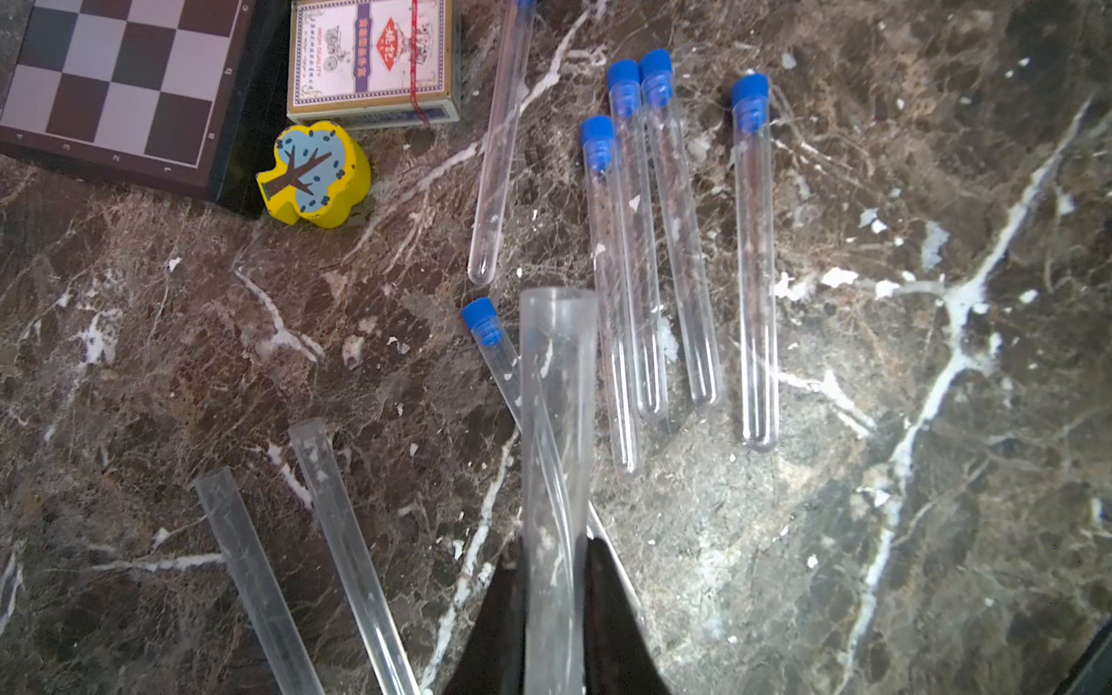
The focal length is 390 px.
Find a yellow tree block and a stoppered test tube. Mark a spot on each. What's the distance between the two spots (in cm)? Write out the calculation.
Yellow tree block: at (318, 179), depth ~ 20.1 cm
Stoppered test tube: at (662, 109), depth ~ 19.6 cm
Offset in the image plane ~ 17.8 cm
Depth offset = 20.1 - 19.6 = 0.5 cm
Straight-line distance = sqrt(offset in the image plane**2 + depth offset**2) = sqrt(17.8**2 + 0.5**2) = 17.8 cm
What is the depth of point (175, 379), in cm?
22.0
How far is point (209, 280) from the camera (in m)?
0.222
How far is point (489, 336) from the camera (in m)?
0.192
